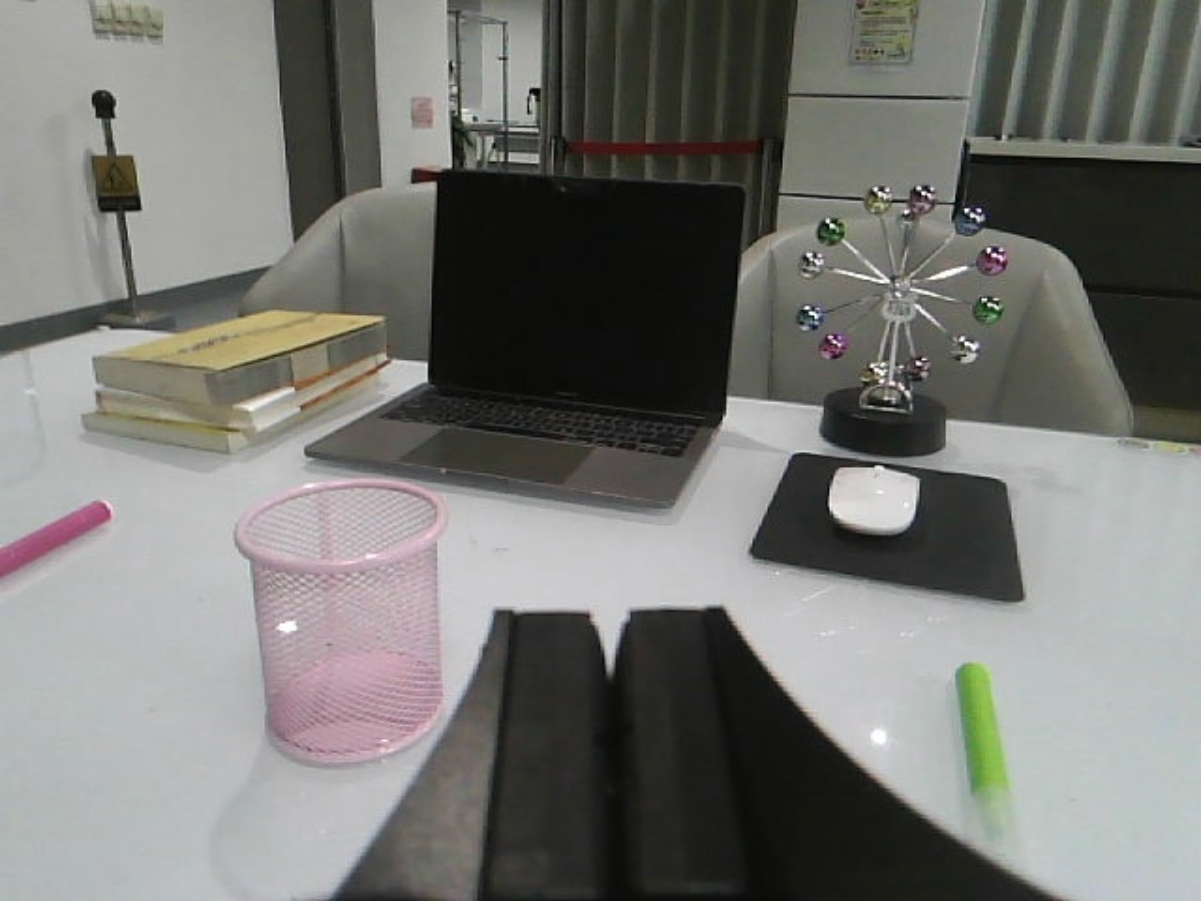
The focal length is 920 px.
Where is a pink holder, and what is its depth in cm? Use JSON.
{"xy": [351, 564], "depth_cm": 37.2}
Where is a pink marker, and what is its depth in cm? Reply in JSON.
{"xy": [94, 515], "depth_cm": 61.1}
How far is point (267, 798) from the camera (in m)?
0.386
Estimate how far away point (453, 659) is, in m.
0.482
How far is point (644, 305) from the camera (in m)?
0.840
